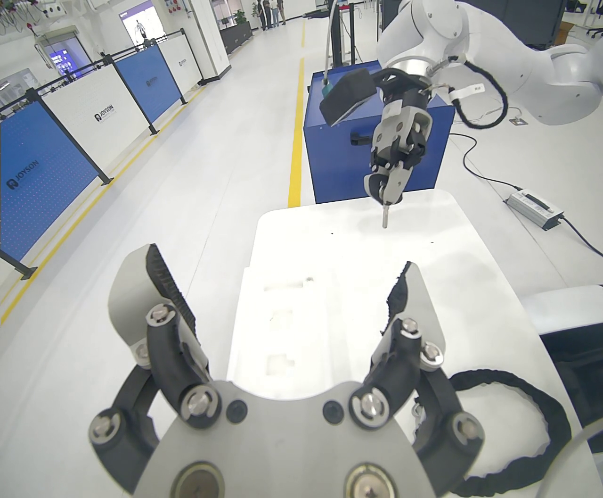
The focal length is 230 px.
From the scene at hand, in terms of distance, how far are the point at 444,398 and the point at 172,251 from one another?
1.855 meters

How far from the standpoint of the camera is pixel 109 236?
2026 millimetres

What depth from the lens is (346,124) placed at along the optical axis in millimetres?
627

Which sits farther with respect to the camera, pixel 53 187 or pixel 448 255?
pixel 53 187

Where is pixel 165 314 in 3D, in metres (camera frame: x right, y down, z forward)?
(-0.046, 0.023, 0.083)

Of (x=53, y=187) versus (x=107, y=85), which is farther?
(x=107, y=85)

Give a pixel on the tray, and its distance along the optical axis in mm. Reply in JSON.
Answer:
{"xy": [282, 325], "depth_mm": 474}

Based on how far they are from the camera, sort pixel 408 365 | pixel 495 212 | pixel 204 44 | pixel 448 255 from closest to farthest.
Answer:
pixel 408 365, pixel 448 255, pixel 495 212, pixel 204 44

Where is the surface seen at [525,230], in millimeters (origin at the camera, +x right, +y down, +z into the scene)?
(1334, -126, 1181)

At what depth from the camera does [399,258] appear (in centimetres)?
55.1

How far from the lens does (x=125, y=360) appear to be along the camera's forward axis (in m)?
1.176

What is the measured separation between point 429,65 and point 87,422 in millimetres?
1732

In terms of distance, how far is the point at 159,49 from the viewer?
3.855 metres

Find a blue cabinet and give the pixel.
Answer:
(372, 128)

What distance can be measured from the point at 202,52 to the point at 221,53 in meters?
0.567

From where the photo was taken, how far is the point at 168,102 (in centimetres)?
406.5

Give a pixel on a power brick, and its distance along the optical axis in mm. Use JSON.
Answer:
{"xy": [534, 207], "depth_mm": 1177}

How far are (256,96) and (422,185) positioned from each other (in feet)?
12.866

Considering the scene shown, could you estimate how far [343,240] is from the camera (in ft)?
2.051

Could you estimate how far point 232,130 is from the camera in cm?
297.5
